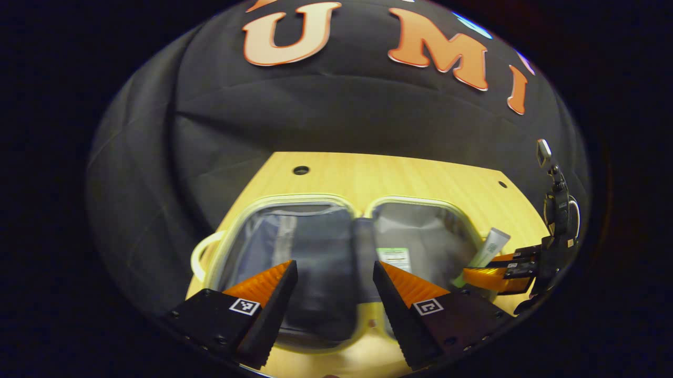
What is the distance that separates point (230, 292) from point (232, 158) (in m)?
0.657

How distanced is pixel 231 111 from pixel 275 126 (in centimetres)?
18.1

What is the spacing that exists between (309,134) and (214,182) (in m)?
0.487

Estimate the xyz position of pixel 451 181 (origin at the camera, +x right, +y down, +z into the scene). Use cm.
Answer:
(40.1, -3.6, 48.1)

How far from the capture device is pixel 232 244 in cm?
23.1

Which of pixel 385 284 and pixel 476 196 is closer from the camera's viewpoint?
pixel 385 284

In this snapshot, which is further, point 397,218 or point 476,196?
point 476,196

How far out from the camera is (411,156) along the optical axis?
1.905ft

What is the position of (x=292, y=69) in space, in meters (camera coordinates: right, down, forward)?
(-0.124, -0.387, 0.335)

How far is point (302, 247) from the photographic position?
26.5 cm

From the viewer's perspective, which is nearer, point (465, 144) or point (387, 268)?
point (387, 268)

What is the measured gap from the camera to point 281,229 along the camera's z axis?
0.293 meters

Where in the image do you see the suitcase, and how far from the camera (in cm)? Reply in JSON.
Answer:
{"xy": [295, 202], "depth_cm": 32.1}

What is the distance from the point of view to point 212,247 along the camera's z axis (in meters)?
0.247

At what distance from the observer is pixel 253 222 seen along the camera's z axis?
292mm

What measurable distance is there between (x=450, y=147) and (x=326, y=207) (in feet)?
1.844

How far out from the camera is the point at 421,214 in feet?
1.091

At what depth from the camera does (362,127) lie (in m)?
0.498
